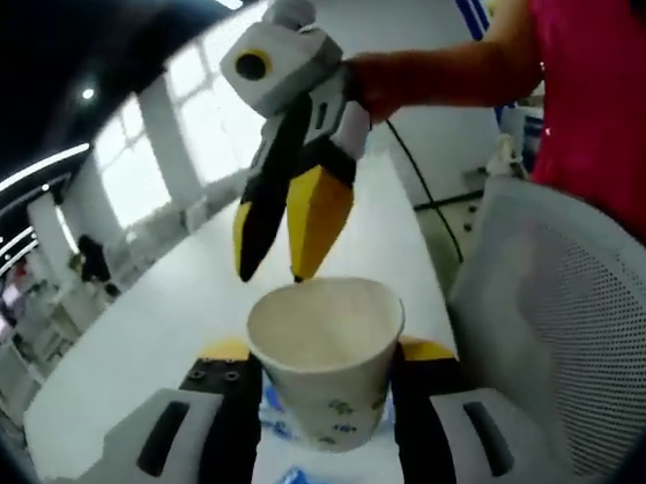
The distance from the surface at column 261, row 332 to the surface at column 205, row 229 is 1372 millimetres.
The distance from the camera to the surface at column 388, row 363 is 83 millimetres.
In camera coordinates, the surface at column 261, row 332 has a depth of 94 millimetres.
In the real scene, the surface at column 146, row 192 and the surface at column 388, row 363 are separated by 3957 millimetres, point to point.
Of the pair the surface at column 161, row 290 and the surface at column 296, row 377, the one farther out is the surface at column 161, row 290.
